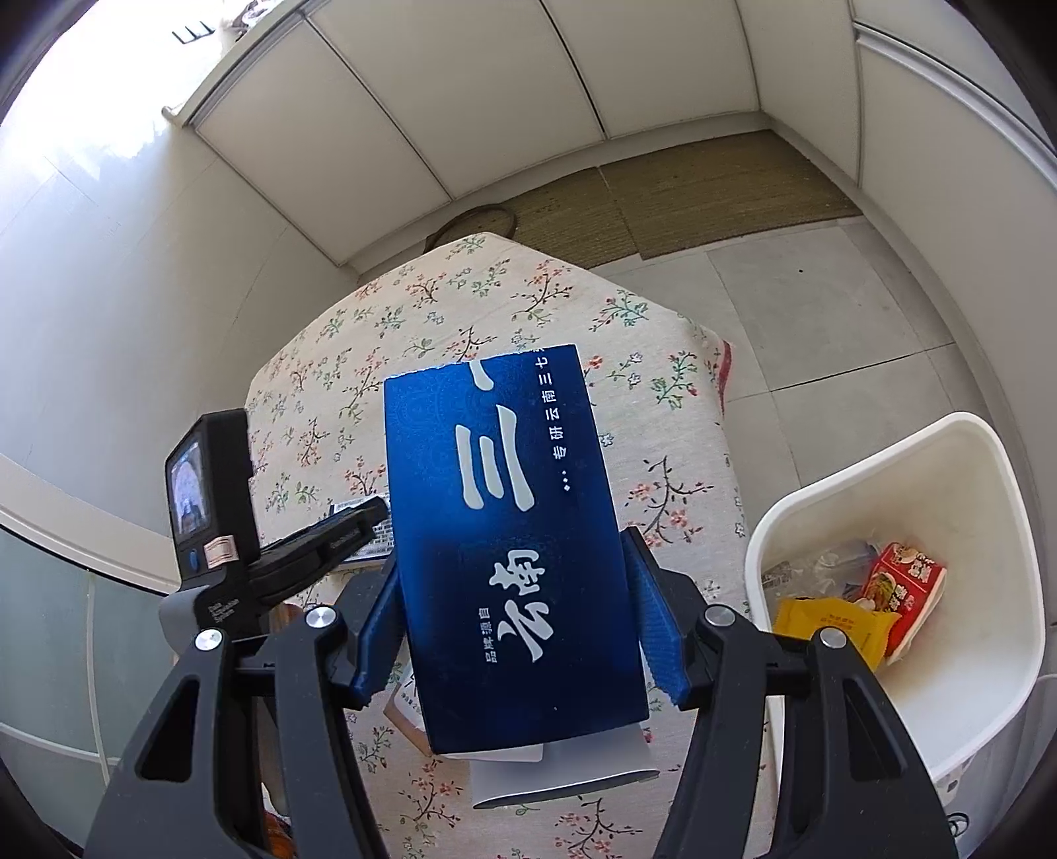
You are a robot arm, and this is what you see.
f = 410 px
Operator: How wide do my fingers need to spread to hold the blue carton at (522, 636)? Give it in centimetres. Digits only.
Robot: 6
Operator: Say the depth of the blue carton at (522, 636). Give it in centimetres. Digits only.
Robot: 9
